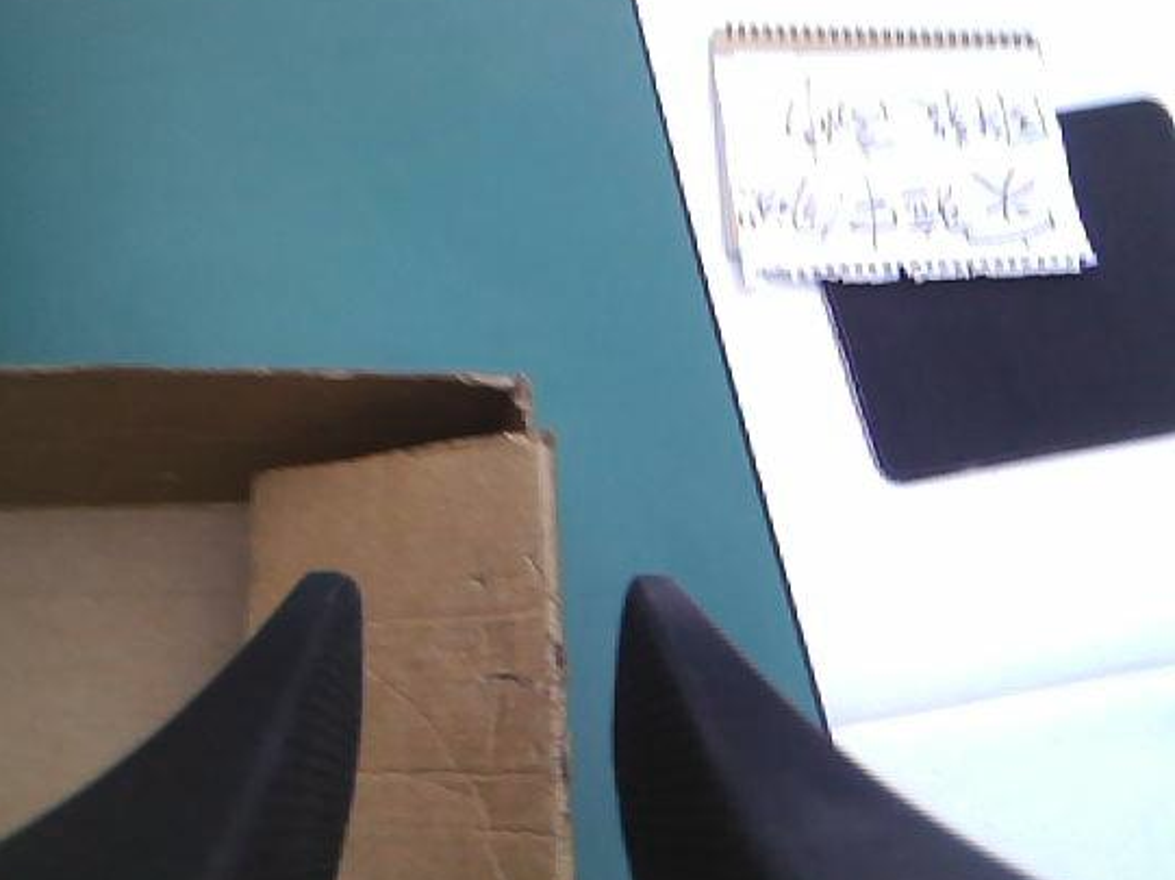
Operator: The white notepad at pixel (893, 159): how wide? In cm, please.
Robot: 15.1
